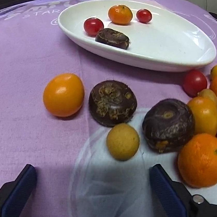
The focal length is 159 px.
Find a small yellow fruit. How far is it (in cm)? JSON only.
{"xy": [122, 141], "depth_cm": 10.9}
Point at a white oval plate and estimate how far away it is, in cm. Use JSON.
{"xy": [173, 61], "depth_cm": 13.3}
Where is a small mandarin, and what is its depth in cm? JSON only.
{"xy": [120, 13], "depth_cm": 21.9}
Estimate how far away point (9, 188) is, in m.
0.080
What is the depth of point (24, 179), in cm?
9.2
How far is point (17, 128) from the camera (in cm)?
13.6
